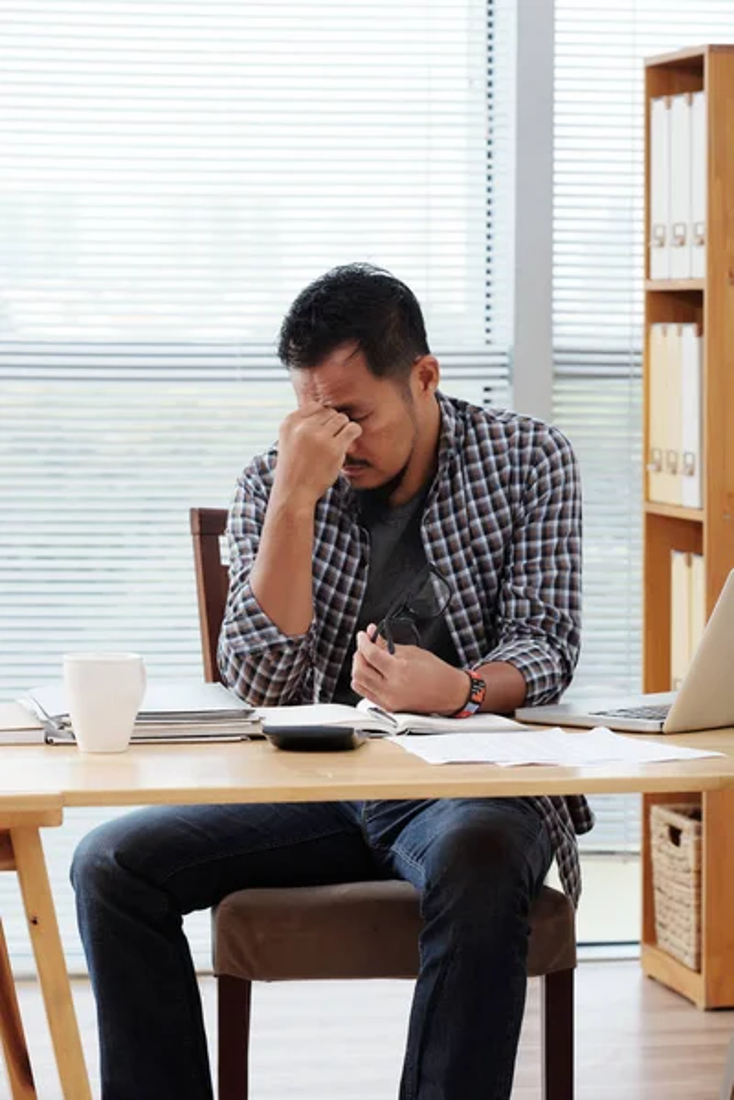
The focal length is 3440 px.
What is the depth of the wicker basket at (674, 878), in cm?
520.8
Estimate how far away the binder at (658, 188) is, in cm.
520.0
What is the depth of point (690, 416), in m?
5.114
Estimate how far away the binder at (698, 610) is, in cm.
517.9
